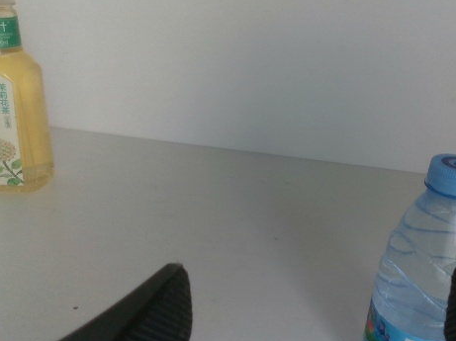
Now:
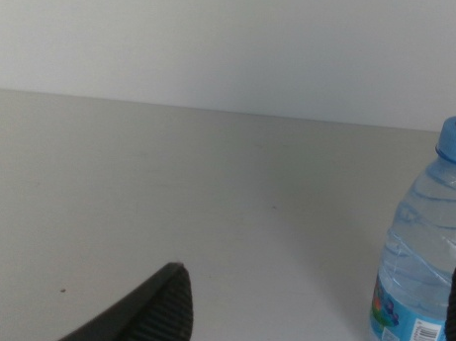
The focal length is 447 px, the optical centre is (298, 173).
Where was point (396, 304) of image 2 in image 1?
[387, 325]
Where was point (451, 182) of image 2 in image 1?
[438, 212]
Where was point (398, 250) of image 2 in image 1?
[390, 274]
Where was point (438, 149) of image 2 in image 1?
[426, 182]
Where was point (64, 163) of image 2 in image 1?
[77, 190]
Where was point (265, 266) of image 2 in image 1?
[265, 292]
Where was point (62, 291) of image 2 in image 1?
[75, 308]
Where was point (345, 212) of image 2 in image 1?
[342, 245]
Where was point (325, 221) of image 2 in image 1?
[323, 253]
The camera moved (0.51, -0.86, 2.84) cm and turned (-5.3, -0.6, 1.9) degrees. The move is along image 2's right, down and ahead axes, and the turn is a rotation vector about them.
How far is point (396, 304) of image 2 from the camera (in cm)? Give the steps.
Match in image 1: (387, 325)
Lens distortion: small
Without the rotation = (387, 325) rotated by (5.3, 0.6, -1.9) degrees = (394, 277)
Disparity in y = 277 − 304 = -27 px
Pixels from centre = 277 − 173 = 104 px
Depth = (focal length × move down − pixels from centre × move ahead) / disparity = (447 × (-0.86) − 104 × 2.84) / (-27) = (-384.42 − 295.36) / (-27) = -679.78 / (-27) = 25.2 cm
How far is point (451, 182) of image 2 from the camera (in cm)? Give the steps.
Match in image 1: (438, 212)
Lens distortion: small
Without the rotation = (438, 212) rotated by (5.3, 0.6, -1.9) degrees = (443, 166)
Disparity in y = 166 − 182 = -16 px
Pixels from centre = 166 − 173 = -7 px
Depth = (focal length × move down − pixels from centre × move ahead) / disparity = (447 × (-0.86) − (-7) × 2.84) / (-16) = (-384.42 − (-19.88)) / (-16) = -364.54 / (-16) = 22.8 cm
